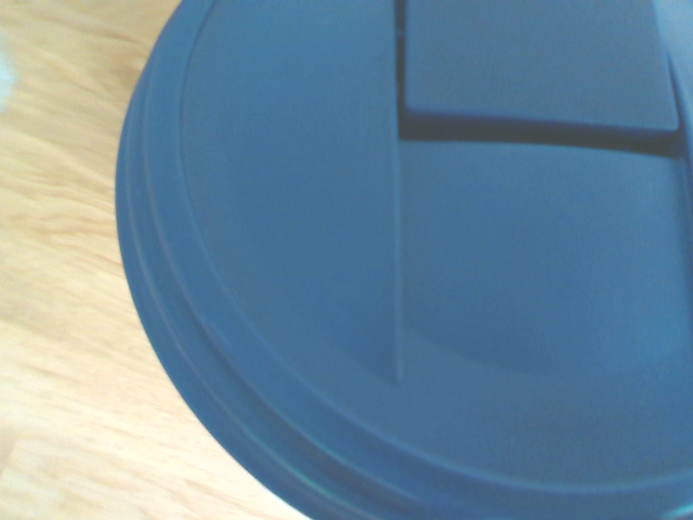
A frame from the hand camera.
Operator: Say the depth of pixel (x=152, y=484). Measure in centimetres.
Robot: 42.2 centimetres
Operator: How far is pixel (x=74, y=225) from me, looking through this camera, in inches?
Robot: 16.8 inches
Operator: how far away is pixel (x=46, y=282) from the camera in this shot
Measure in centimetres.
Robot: 41.9 centimetres
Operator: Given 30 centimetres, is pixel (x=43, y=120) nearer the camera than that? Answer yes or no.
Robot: no
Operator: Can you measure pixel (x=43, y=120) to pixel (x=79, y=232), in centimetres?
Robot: 7.8 centimetres
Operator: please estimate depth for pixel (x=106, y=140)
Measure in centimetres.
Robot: 43.9 centimetres
